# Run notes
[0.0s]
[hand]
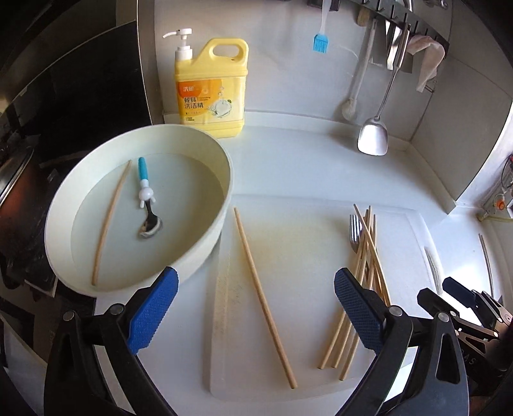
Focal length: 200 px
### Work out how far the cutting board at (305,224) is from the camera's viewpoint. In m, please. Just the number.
0.269

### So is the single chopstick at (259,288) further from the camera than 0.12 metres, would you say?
yes

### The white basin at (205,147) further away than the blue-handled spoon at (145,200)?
yes

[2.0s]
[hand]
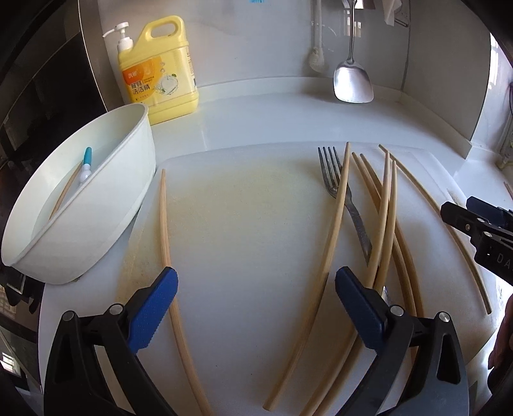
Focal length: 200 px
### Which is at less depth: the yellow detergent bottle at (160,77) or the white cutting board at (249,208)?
white cutting board

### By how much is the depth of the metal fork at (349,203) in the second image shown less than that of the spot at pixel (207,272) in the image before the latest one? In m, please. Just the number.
0.075

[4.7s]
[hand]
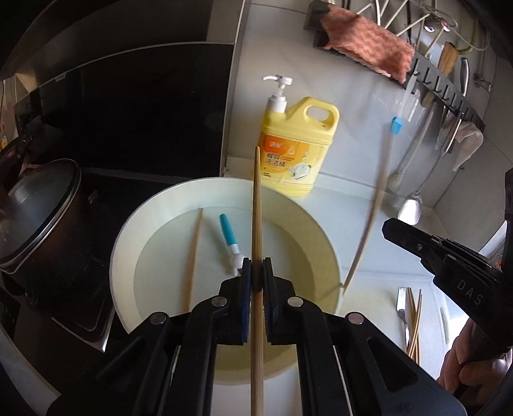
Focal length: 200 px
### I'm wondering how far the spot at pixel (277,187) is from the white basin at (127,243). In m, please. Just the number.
0.301

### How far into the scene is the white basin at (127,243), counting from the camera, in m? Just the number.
0.219

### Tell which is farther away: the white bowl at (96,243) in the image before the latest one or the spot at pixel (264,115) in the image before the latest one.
spot at pixel (264,115) in the image before the latest one

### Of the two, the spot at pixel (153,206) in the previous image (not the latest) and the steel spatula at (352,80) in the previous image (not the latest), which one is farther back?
steel spatula at (352,80) in the previous image (not the latest)

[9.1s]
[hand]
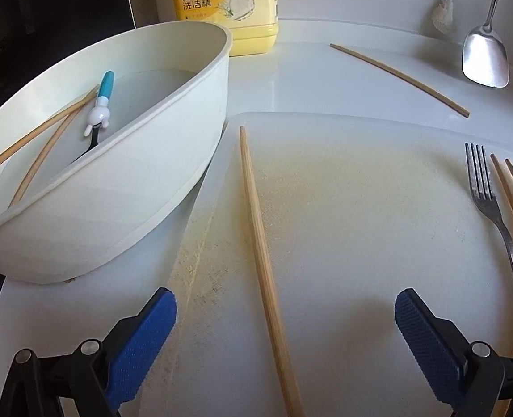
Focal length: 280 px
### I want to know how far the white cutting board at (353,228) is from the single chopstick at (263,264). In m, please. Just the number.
0.051

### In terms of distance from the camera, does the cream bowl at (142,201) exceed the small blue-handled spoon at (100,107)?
no

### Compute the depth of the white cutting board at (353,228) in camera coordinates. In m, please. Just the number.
0.138

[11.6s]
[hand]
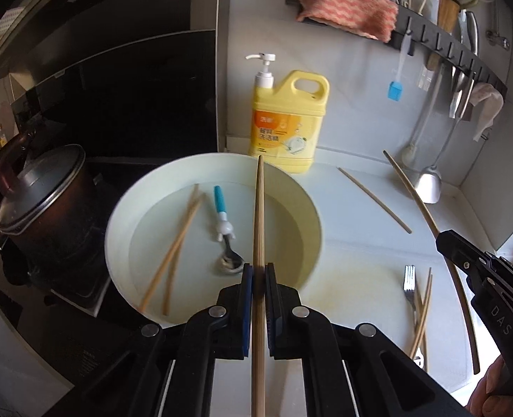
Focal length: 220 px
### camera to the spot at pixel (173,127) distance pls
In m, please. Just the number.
0.413

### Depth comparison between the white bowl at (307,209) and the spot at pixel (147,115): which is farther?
spot at pixel (147,115)

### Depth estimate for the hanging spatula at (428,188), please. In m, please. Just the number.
0.414

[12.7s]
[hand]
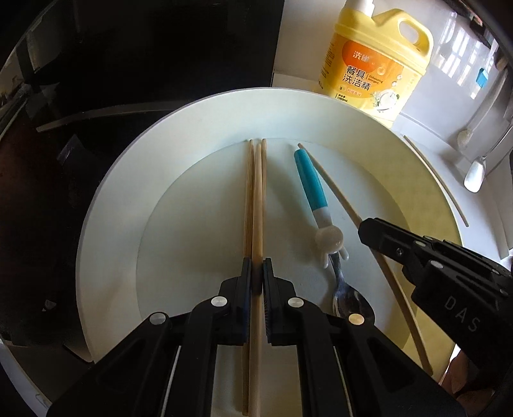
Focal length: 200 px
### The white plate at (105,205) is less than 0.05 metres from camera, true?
no

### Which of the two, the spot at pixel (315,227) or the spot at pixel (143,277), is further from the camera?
spot at pixel (315,227)

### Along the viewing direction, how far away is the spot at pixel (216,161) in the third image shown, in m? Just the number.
0.379

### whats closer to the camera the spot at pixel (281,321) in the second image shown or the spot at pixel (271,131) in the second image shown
spot at pixel (281,321) in the second image shown

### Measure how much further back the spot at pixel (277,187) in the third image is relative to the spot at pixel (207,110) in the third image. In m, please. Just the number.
0.104

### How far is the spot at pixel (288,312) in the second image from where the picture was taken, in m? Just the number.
0.106

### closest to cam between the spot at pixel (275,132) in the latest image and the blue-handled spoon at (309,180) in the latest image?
blue-handled spoon at (309,180) in the latest image

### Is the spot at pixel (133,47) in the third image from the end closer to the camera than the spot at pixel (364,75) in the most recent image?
no

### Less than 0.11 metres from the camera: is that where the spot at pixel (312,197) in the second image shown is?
no

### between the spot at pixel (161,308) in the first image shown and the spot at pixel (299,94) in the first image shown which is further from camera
spot at pixel (299,94) in the first image shown

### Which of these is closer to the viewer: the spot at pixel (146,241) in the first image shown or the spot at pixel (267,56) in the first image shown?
spot at pixel (146,241) in the first image shown

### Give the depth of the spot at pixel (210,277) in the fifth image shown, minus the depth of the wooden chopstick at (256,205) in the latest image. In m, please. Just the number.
0.109

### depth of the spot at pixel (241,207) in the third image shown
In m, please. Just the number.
0.348

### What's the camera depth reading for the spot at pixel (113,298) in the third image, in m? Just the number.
0.149

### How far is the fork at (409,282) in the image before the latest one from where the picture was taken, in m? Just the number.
0.274

